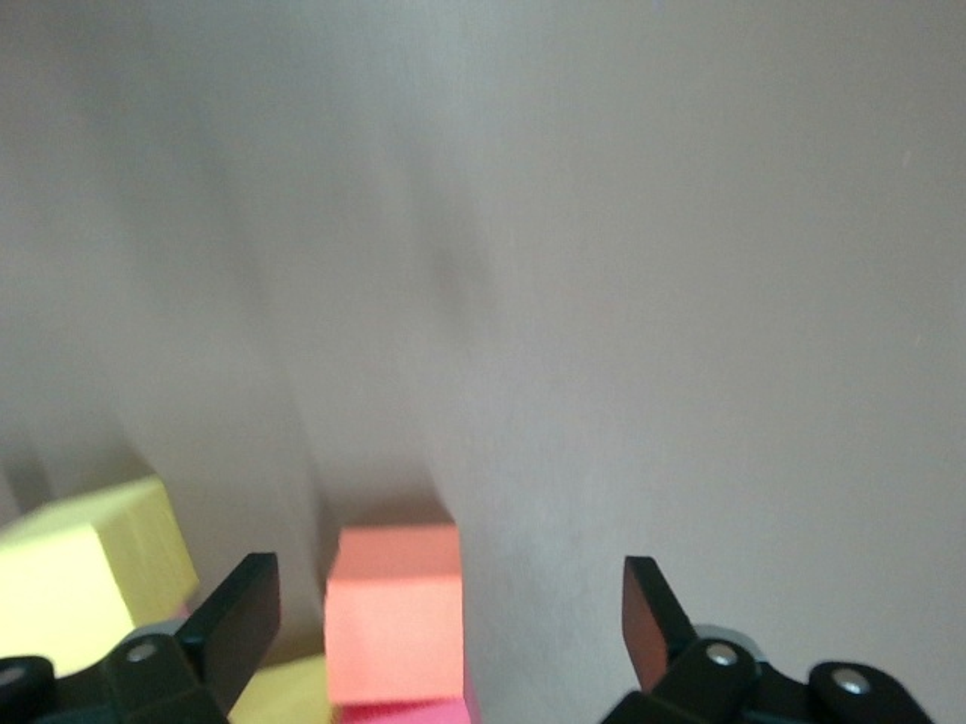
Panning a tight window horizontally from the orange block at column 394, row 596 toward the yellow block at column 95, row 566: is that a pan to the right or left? left
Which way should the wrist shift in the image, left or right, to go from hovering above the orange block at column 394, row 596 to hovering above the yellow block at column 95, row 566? left
